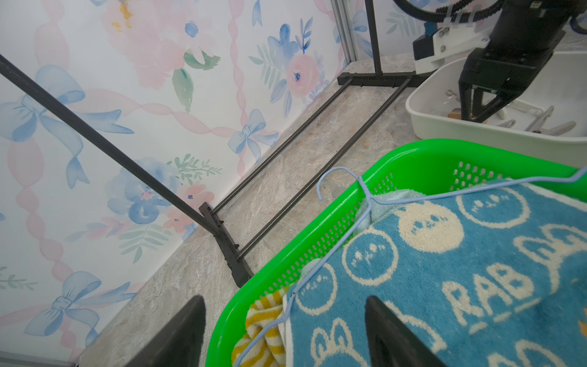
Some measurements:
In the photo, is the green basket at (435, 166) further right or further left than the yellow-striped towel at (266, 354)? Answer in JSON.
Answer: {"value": "right"}
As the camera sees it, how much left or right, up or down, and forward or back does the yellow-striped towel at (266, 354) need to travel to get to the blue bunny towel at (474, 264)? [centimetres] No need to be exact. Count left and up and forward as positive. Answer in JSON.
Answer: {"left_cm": -16, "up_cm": 11, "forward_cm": -6}
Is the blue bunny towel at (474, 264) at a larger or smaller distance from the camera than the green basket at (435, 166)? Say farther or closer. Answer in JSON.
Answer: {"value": "closer"}
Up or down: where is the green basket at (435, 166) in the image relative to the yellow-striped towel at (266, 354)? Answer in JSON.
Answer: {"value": "up"}
